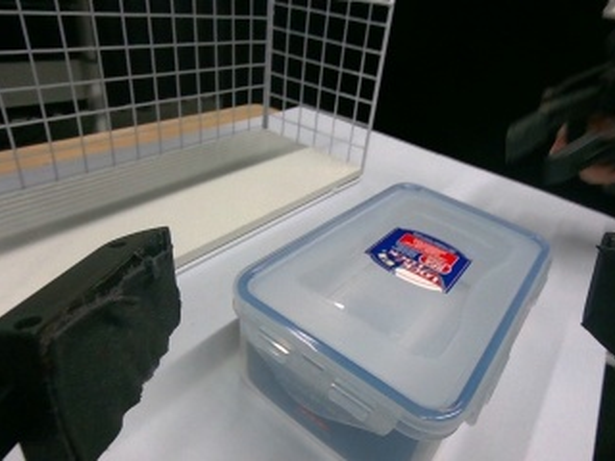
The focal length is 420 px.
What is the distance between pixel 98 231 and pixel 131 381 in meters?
0.277

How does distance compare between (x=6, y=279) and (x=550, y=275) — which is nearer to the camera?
(x=6, y=279)

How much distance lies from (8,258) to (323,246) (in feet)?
0.688

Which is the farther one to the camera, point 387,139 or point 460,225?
point 387,139

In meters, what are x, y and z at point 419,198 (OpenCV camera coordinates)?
(0.084, -0.024, 0.303)

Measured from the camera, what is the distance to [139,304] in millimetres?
78

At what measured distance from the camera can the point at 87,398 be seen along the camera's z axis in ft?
0.214

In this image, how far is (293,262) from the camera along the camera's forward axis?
0.730 ft

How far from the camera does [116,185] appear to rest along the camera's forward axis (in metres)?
0.385

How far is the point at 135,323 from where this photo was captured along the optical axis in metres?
0.077

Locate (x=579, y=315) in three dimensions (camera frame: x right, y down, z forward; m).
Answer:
(0.216, 0.068, 0.313)

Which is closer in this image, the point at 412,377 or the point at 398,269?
the point at 412,377

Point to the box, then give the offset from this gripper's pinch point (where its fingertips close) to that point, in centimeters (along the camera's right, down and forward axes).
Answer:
(396, 289), offset (2.6, 2.2, 9.7)

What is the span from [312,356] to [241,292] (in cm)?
4.7

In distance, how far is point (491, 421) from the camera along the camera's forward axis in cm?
22.7

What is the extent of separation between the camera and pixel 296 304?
0.640 feet

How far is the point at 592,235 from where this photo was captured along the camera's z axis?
0.433m

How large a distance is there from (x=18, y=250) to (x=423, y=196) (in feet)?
0.931

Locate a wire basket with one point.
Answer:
(127, 87)
